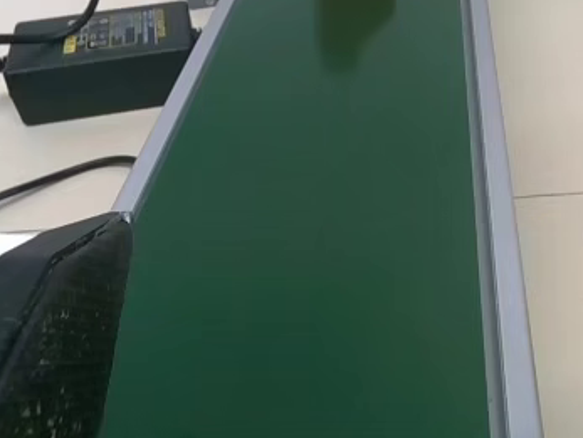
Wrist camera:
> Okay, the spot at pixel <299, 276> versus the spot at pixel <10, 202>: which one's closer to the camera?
The spot at pixel <299, 276>.
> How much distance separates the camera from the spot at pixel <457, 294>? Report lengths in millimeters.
143 millimeters.
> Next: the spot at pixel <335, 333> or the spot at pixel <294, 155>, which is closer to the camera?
The spot at pixel <335, 333>.
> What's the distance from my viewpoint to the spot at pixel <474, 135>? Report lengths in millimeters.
179 millimeters.
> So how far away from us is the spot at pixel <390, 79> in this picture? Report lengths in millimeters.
203 millimeters.
